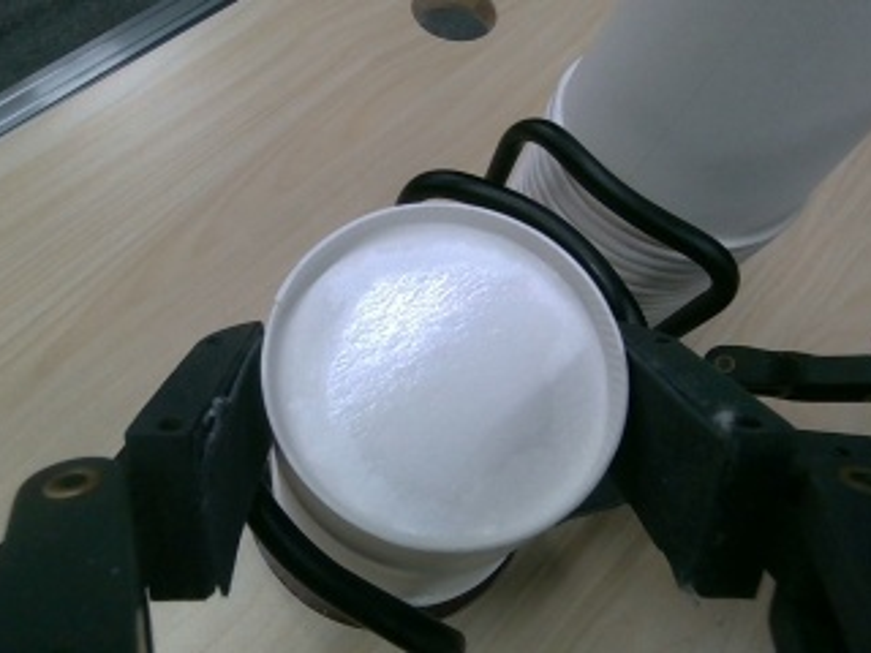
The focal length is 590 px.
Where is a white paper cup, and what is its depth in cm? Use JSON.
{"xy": [445, 374], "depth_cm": 8.3}
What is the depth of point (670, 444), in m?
0.077
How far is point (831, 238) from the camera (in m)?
0.294
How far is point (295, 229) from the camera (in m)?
0.274
